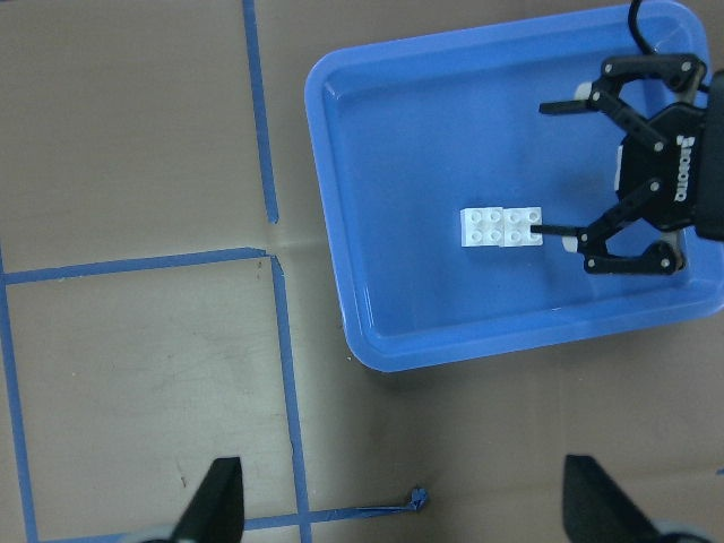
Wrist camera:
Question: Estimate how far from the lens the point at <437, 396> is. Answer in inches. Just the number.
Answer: 18.2

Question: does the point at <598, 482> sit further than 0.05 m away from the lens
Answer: yep

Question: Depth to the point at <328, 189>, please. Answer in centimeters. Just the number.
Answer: 42.1

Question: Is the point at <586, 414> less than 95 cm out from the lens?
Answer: yep

